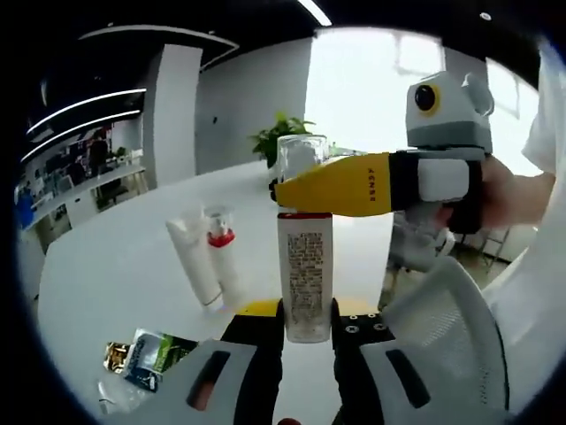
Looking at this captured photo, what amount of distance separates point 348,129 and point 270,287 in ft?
7.130

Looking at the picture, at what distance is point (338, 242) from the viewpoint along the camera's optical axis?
1.641 feet

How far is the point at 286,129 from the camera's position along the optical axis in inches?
35.31

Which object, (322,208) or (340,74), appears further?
(340,74)

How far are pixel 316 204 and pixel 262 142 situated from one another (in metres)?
0.972

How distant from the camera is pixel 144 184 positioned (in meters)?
2.056

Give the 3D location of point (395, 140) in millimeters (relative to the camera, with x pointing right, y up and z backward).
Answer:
(1084, 897, -1834)

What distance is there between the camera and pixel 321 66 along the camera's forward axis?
1821 millimetres

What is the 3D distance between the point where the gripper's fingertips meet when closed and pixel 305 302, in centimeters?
3.3

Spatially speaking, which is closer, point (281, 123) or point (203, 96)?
point (281, 123)

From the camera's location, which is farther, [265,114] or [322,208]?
[265,114]

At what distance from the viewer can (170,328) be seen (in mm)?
213

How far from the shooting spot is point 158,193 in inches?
30.34

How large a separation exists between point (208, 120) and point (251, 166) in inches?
88.69

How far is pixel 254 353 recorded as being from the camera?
0.186ft

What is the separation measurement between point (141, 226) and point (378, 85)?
8.054ft

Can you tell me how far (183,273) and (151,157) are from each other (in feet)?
8.420

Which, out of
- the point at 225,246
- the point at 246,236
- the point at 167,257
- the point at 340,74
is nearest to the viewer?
the point at 225,246

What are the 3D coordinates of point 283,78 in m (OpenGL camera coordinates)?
(-0.255, 1.936, -2.061)

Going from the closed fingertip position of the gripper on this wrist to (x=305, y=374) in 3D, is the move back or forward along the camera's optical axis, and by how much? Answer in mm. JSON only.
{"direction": "forward", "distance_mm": 65}

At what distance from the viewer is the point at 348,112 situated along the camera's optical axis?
1.952 metres

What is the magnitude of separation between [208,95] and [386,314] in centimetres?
374.4

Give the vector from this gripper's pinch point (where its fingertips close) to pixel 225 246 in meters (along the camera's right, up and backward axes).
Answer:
(-0.107, 0.009, -0.129)

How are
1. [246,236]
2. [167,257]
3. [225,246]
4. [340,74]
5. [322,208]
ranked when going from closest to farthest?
[322,208] < [225,246] < [167,257] < [246,236] < [340,74]

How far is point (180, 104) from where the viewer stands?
1.875 meters

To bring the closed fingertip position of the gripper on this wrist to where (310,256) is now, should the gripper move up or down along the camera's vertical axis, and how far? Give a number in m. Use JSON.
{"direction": "up", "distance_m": 0.032}

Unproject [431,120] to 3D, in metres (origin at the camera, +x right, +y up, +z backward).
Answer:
(0.099, 0.074, -0.103)
